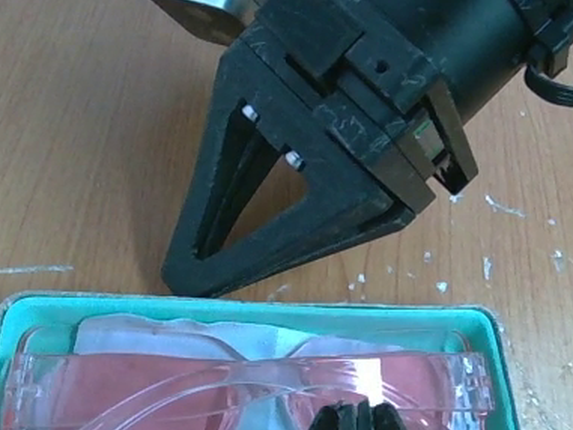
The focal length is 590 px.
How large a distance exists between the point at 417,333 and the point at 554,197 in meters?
0.111

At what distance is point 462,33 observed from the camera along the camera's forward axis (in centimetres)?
15.3

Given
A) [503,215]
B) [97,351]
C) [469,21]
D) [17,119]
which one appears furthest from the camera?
[503,215]

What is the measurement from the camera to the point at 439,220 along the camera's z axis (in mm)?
246

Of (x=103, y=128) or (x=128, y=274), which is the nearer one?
(x=128, y=274)

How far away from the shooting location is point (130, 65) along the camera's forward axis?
9.86 inches

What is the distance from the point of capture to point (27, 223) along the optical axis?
0.677ft

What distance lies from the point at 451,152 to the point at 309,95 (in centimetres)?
4.7

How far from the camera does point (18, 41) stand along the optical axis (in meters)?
0.244

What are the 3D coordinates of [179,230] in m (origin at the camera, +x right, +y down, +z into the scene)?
(-0.034, 0.005, 0.193)

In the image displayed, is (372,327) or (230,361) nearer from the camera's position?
(230,361)

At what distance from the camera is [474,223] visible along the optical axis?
0.817 ft

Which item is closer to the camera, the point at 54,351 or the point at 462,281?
the point at 54,351

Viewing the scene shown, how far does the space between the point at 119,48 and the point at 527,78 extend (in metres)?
0.166

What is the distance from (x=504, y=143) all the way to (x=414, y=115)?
16.4cm

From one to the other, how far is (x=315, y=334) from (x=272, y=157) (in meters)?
0.063

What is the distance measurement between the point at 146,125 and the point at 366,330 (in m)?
0.116

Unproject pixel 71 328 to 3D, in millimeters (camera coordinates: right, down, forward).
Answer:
(-65, 35, 185)

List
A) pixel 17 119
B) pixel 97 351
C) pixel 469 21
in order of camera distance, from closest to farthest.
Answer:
pixel 469 21 < pixel 97 351 < pixel 17 119

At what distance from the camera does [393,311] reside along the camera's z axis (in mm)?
202

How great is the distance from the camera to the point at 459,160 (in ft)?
0.603

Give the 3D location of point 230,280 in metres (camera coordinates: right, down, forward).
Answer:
(-0.017, 0.020, 0.183)

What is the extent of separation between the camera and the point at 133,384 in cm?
16.4
